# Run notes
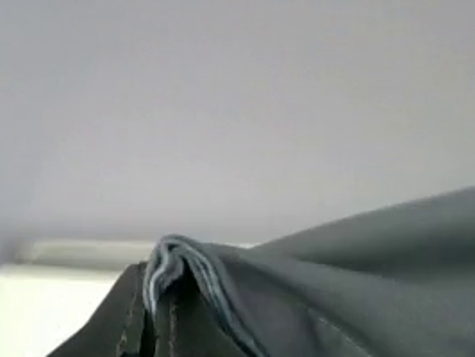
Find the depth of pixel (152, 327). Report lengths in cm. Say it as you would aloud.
Ten centimetres
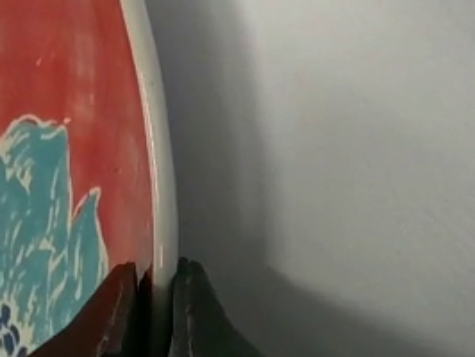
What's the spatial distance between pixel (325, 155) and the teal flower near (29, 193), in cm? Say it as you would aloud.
Ten centimetres
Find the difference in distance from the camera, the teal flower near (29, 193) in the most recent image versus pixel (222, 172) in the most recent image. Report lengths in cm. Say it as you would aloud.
Five centimetres
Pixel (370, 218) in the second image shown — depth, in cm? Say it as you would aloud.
Thirteen centimetres
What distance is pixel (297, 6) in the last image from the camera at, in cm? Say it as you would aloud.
Fourteen centimetres
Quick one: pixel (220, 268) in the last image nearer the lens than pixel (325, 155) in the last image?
No
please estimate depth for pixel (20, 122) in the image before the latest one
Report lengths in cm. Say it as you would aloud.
Forty-nine centimetres
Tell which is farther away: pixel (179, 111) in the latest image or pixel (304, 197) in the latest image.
Pixel (179, 111) in the latest image
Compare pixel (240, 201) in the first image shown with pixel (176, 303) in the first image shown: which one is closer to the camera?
Pixel (176, 303) in the first image shown
